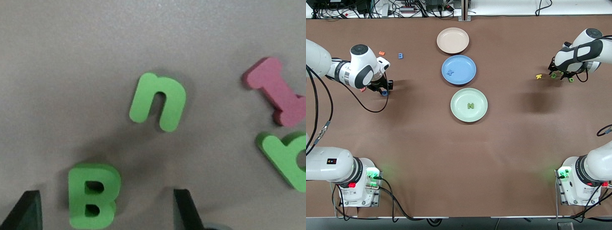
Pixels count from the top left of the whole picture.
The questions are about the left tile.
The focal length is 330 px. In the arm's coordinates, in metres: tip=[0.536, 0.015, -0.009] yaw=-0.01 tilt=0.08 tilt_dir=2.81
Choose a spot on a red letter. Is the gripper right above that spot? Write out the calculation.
Red letter: pixel (278, 92)
Where the gripper would land: (107, 202)
Error right in the image ~ 0.079 m
Error up in the image ~ 0.057 m
Image right, in the arm's axes = (cos(yaw), sin(yaw)) = (cos(-0.01), sin(-0.01)) = (1.000, -0.010)
Image up, in the arm's axes = (-sin(yaw), cos(yaw)) = (0.010, 1.000)
Move = error right * image right + error up * image up = 0.079 * (1.000, -0.010) + 0.057 * (0.010, 1.000) = (0.080, 0.056) m
Goal = tip + move = (0.536, 0.015) + (0.080, 0.056) = (0.616, 0.071) m
Length of the move = sqrt(0.080**2 + 0.056**2) = 0.098 m
Lined up (within 0.02 m)? 0.098 >= 0.02, so no
